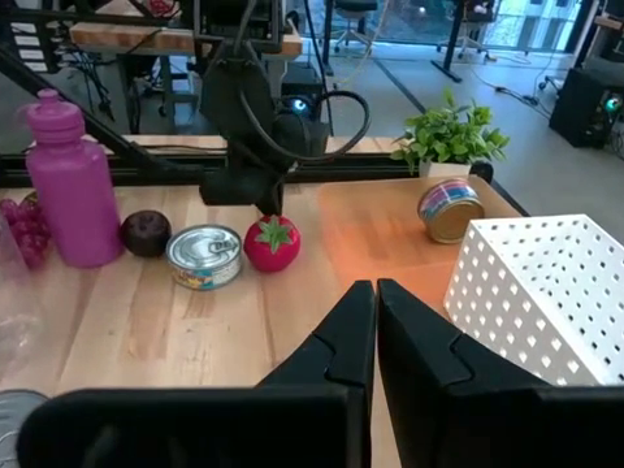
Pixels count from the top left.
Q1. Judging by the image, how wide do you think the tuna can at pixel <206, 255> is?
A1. Roughly 0.083 m.

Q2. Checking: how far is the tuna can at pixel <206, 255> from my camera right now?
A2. Roughly 0.481 m.

